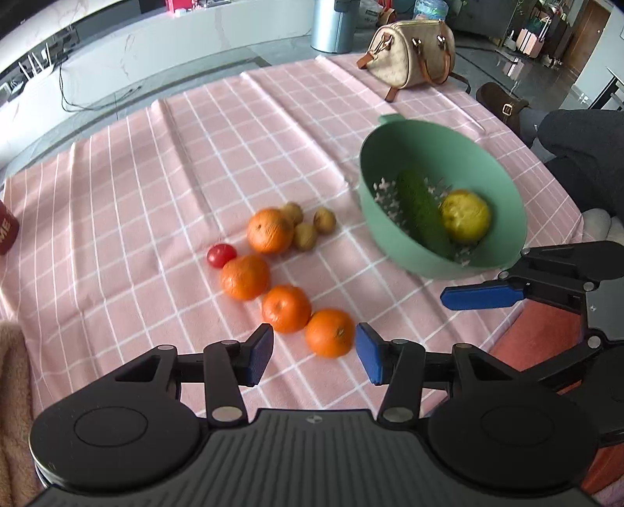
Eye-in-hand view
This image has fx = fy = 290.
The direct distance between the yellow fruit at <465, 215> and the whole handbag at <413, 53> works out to 35.1 cm.
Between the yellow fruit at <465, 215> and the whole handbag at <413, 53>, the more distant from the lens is the whole handbag.
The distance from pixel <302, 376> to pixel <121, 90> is 164.4 cm.
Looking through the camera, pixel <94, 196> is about 30.6 cm away.
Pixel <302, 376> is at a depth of 24.0 cm.
